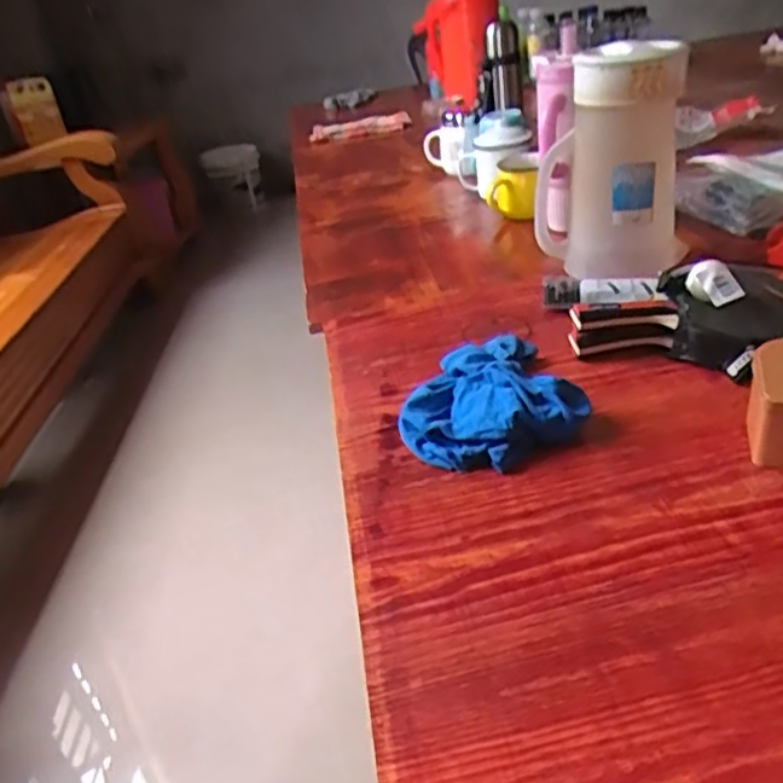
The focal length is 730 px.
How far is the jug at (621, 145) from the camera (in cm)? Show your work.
Edge pixels: (615, 42), (605, 278)
Physical size ≈ 27.9 cm
Apparent size = √((615 - 605)² + (278 - 42)²) = 236 px
Depth = focal length · physical size / apparent size = 730 · 27.9 / 236 = 86.3 cm
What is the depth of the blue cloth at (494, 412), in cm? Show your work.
Edge pixels: (535, 346), (427, 464)
Physical size ≈ 14.5 cm
Apparent size = √((535 - 427)² + (464 - 346)²) = 160 px
Depth = focal length · physical size / apparent size = 730 · 14.5 / 160 = 66.2 cm
